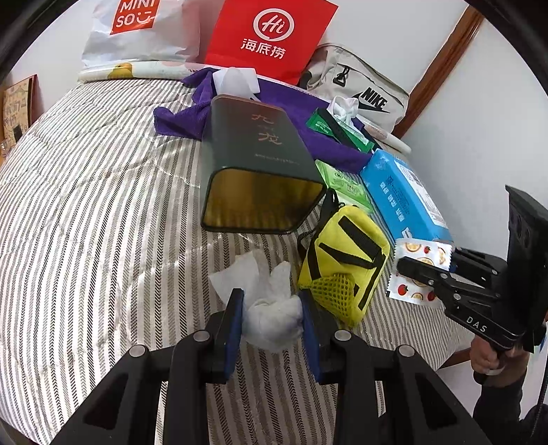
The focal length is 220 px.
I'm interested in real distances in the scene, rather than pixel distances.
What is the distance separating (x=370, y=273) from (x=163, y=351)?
172 millimetres

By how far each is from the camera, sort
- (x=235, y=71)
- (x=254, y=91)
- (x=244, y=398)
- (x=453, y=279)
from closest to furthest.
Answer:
1. (x=244, y=398)
2. (x=453, y=279)
3. (x=235, y=71)
4. (x=254, y=91)

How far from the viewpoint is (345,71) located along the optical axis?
422 millimetres

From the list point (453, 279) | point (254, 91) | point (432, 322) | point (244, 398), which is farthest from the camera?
point (254, 91)

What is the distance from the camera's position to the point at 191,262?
13.7 centimetres

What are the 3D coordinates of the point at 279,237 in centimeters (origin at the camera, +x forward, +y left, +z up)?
(18.1, -0.5, -1.3)

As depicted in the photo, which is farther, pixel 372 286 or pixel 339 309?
pixel 372 286

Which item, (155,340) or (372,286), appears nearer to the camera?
(155,340)

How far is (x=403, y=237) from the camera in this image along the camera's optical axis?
0.23m

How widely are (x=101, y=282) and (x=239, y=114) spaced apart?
0.16 meters

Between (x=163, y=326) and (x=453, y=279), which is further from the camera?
(x=453, y=279)

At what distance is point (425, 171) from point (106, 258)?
874 millimetres

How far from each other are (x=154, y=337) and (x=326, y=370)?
0.10m

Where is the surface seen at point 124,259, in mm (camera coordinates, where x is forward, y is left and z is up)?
(118, 100, -23)

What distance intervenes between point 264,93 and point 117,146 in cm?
28.6

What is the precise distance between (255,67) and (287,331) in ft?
1.64

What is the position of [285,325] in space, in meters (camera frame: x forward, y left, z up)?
(0.093, -0.006, -0.048)

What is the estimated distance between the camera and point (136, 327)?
9.7cm

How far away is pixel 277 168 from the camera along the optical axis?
0.13 m

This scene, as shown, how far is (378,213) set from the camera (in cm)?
27.9

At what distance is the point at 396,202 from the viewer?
0.25 meters

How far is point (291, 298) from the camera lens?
106mm

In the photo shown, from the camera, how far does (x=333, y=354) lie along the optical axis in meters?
0.07
